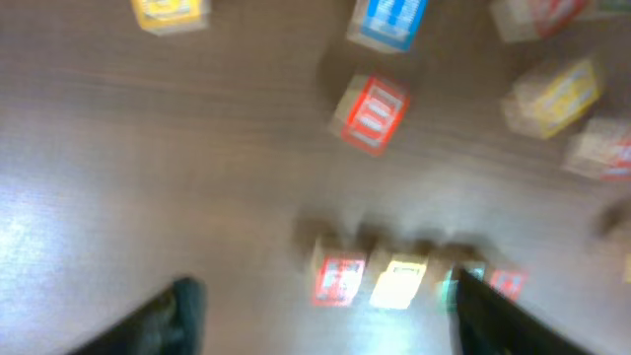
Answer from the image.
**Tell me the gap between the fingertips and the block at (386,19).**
The gap is 15.0 centimeters.

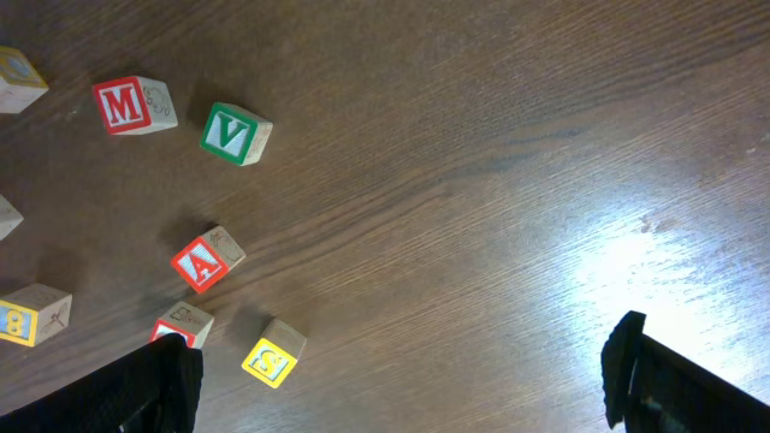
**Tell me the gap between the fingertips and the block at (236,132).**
The gap is 19.0 centimeters.

